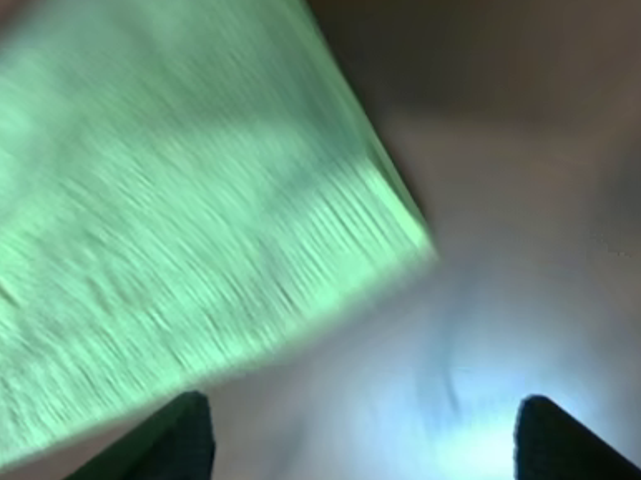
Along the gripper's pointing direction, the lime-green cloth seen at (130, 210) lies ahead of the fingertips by 4.3in.
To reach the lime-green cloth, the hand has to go left.
